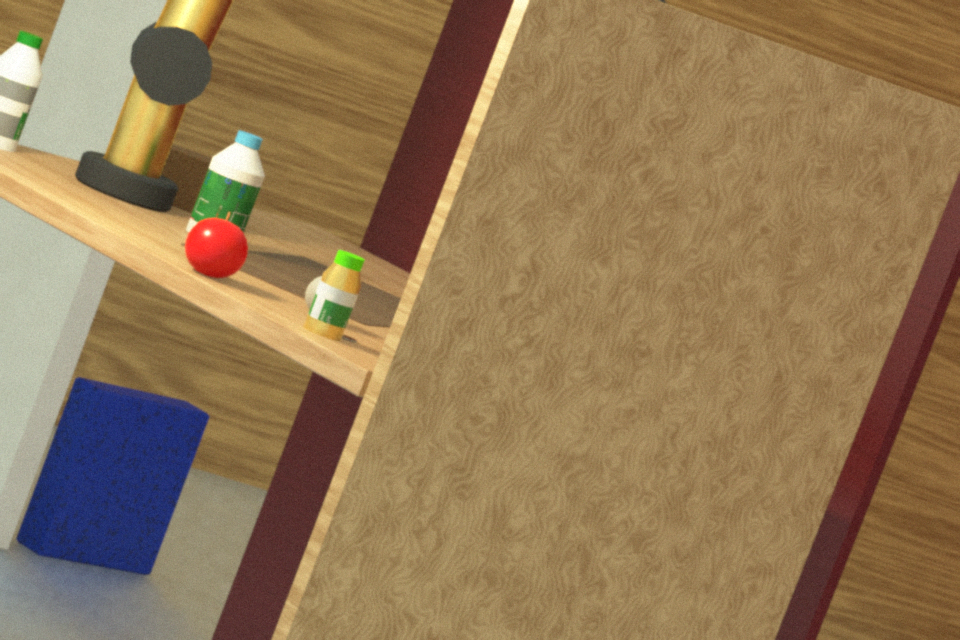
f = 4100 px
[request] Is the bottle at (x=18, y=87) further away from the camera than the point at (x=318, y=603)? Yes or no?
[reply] Yes
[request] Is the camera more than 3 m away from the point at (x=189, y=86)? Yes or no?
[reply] Yes
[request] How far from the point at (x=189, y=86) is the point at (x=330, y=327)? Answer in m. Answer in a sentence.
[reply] Measured in 3D, the distance from the point at (x=330, y=327) to the point at (x=189, y=86) is 0.60 m.
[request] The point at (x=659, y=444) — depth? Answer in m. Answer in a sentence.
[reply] From the viewpoint of this photo, the point at (x=659, y=444) is 4.51 m away.
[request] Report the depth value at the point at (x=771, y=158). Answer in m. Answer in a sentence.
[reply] The image puts the point at (x=771, y=158) at a depth of 4.47 m.
